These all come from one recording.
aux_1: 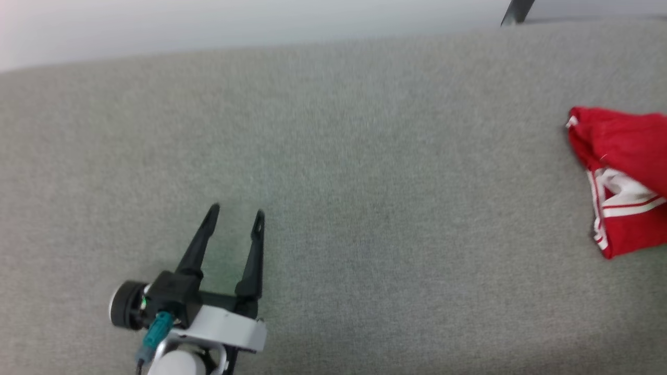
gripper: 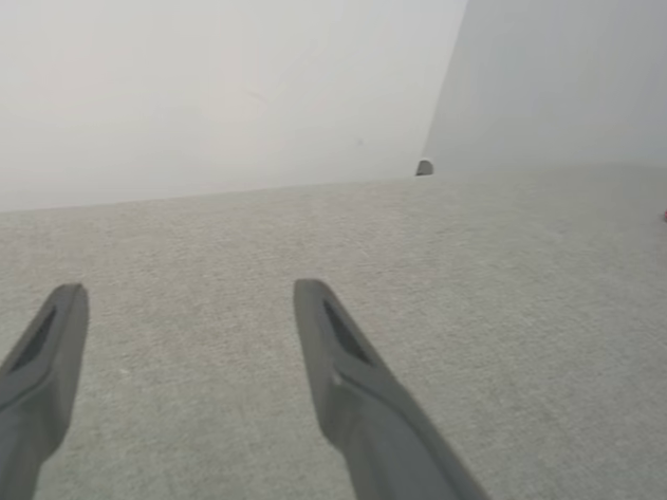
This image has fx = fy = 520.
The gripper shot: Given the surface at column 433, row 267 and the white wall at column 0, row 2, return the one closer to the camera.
the surface at column 433, row 267

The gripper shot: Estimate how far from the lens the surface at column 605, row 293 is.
Roughly 0.327 m from the viewpoint.

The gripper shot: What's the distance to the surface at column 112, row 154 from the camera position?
Roughly 0.504 m from the viewpoint.

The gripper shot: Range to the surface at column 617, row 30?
0.758 m from the camera.

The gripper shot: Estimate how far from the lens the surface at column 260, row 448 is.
It's about 0.194 m away.

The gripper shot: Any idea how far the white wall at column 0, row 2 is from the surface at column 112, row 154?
~0.181 m

